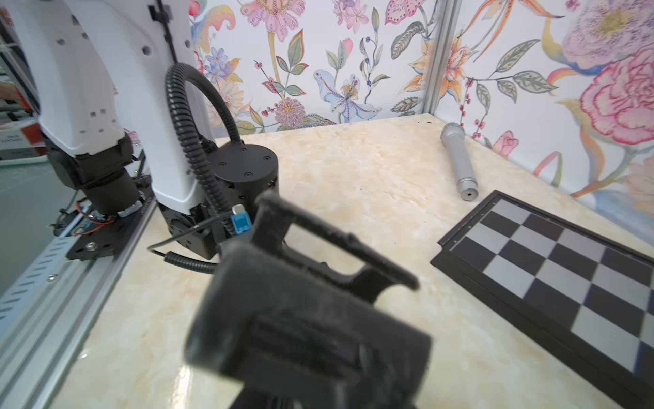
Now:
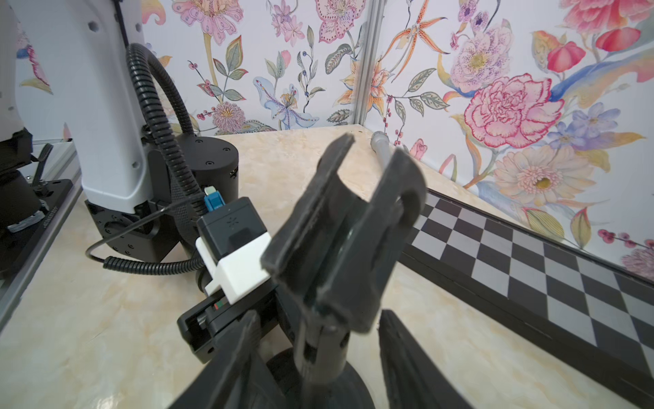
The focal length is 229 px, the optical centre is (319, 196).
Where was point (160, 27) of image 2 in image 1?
[231, 32]
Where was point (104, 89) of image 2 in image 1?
[161, 108]
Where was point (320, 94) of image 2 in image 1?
[383, 82]
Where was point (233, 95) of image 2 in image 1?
[294, 90]
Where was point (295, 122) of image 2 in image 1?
[355, 115]
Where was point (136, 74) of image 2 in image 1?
[171, 97]
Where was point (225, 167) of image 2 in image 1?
[263, 178]
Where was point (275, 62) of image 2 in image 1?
[336, 52]
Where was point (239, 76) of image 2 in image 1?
[300, 71]
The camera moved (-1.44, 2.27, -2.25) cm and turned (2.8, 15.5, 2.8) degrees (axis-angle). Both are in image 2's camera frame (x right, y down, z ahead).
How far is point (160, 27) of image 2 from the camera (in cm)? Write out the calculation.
In image 1: (231, 32)
Lens distortion: small, but non-square pixels can throw off triangulation
Depth ≈ 51.1 cm
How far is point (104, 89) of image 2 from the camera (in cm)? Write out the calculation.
In image 1: (161, 108)
Lens distortion: small, but non-square pixels can throw off triangulation
Depth ≈ 16.2 cm
